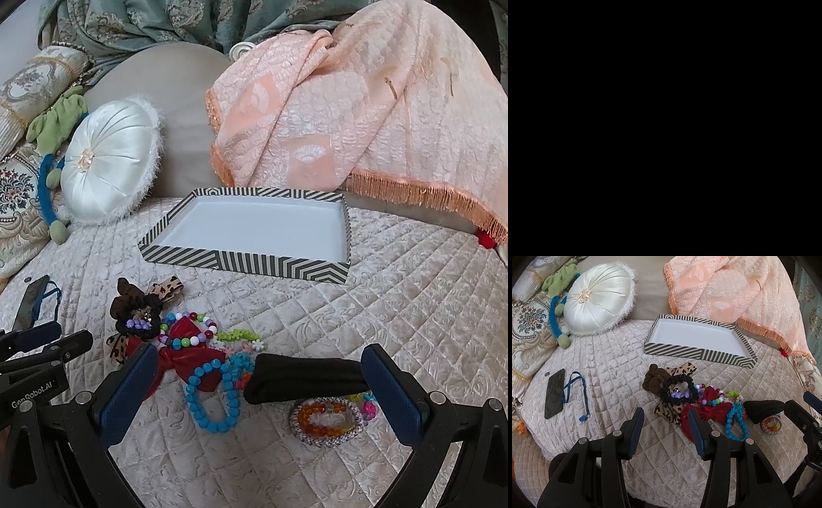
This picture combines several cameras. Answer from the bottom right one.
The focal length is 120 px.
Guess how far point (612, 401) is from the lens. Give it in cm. Roughly 22.1 cm
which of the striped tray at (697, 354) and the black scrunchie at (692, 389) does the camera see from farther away The striped tray
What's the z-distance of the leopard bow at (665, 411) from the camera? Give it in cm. Roughly 20.0 cm
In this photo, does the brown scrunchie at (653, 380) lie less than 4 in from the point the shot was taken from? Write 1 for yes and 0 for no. 0
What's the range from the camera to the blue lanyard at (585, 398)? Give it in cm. Roughly 21.3 cm
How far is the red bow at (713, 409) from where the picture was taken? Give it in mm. Roughly 191 mm
